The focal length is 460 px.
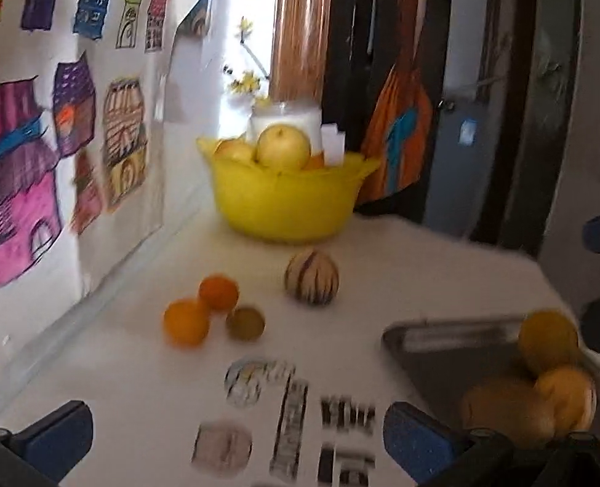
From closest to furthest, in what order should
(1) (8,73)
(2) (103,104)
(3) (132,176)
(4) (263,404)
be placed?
(1) (8,73)
(4) (263,404)
(2) (103,104)
(3) (132,176)

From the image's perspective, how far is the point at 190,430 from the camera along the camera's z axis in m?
0.237

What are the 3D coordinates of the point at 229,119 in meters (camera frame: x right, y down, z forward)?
(-0.091, -0.168, 0.592)

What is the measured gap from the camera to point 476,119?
6.234ft

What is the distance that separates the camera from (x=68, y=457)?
100 millimetres

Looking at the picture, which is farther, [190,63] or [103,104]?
[190,63]

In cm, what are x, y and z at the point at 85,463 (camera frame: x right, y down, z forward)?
(-10.8, 11.2, 19.5)

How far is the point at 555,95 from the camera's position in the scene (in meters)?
2.047

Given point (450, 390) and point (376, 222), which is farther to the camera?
point (376, 222)

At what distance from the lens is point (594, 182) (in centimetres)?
128.8

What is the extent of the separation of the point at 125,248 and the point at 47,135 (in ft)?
0.492

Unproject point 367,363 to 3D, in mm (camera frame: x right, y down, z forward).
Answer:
(52, 88, 330)

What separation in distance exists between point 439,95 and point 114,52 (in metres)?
1.354

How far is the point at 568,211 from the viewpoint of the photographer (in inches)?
57.66

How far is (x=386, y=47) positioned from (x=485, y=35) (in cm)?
164.1

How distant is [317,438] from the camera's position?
248 mm

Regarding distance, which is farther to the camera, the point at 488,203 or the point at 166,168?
the point at 488,203

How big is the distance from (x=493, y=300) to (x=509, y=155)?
83.46 inches

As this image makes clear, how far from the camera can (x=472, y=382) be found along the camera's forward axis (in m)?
0.318

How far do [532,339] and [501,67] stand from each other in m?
2.323

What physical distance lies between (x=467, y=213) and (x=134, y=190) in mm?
1927

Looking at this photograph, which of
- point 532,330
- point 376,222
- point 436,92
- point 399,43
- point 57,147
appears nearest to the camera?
point 57,147

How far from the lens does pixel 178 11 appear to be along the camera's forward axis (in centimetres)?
38.3
